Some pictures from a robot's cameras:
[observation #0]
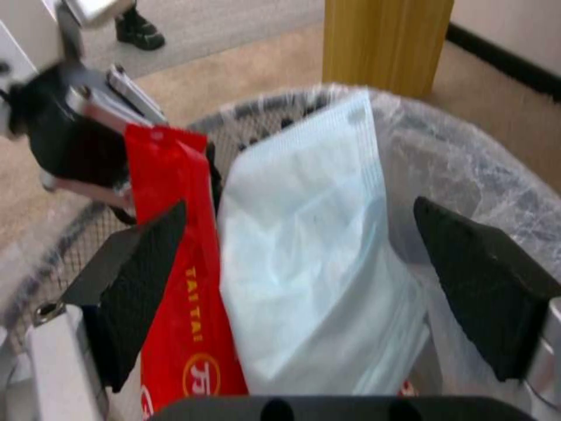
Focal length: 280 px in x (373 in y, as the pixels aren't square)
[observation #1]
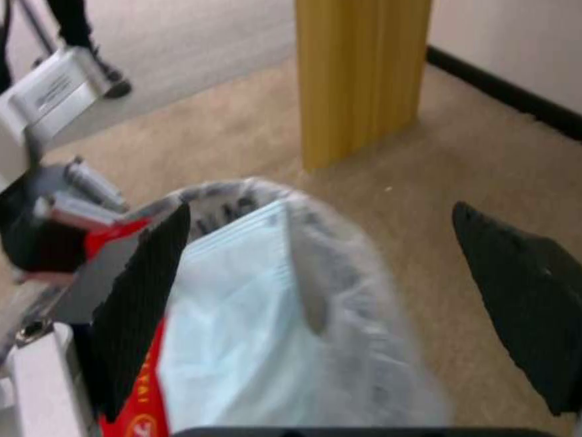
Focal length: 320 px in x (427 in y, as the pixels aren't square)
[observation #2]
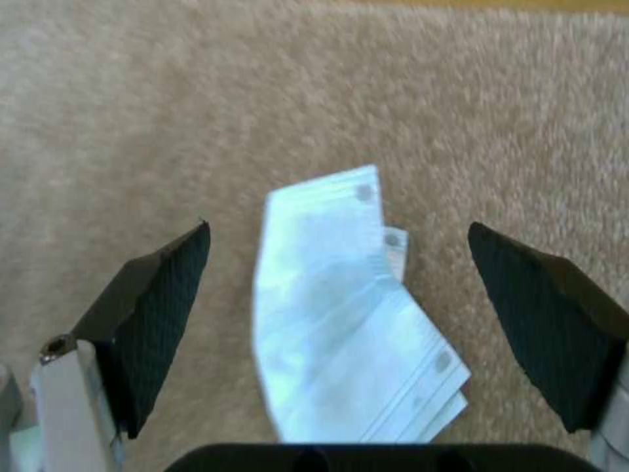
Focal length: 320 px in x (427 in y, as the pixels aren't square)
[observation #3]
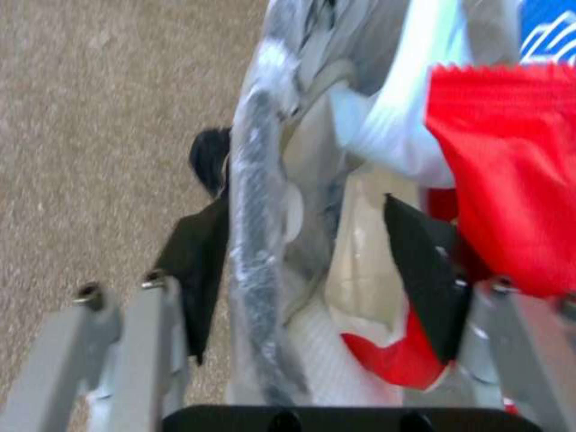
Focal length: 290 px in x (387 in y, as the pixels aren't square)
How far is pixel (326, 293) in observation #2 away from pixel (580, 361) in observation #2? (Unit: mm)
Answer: 125
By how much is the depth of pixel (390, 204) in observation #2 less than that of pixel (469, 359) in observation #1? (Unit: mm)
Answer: 332
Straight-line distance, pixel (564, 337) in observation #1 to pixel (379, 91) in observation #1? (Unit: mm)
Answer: 845
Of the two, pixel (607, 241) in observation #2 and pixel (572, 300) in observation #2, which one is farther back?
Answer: pixel (607, 241) in observation #2
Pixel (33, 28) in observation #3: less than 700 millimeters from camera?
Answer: Yes.
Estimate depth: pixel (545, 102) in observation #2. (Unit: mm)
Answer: 208
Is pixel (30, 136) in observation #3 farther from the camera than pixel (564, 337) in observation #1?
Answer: Yes.
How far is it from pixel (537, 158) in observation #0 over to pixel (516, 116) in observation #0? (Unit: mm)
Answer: 143
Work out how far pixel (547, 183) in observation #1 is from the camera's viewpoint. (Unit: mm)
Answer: 758
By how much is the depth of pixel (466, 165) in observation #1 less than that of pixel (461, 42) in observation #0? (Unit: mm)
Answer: 193
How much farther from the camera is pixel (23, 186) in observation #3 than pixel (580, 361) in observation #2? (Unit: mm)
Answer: 222
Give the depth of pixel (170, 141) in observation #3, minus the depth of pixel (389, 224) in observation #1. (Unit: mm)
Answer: -404
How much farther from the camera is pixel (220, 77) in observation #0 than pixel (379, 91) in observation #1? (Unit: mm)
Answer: 212
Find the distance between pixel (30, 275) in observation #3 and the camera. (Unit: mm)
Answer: 285
